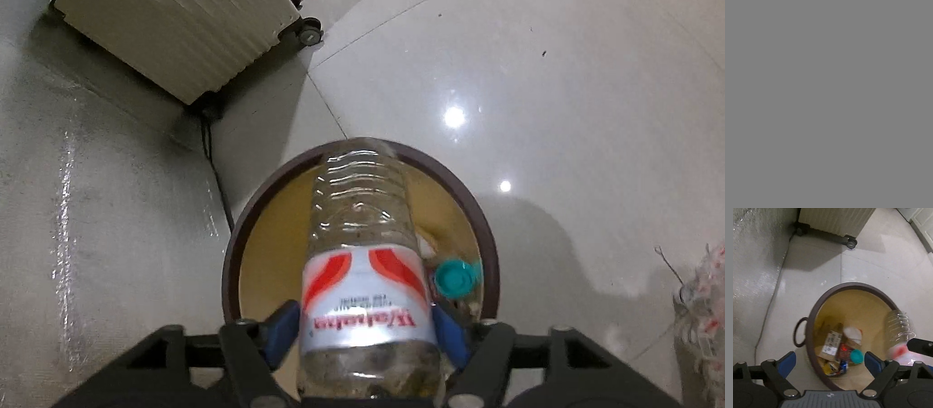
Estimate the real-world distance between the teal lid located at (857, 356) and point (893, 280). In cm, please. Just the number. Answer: 56.6
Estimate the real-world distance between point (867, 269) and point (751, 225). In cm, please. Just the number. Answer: 65.0
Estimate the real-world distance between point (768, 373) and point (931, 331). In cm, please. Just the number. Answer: 99.2
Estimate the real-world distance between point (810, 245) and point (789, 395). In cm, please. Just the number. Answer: 71.6
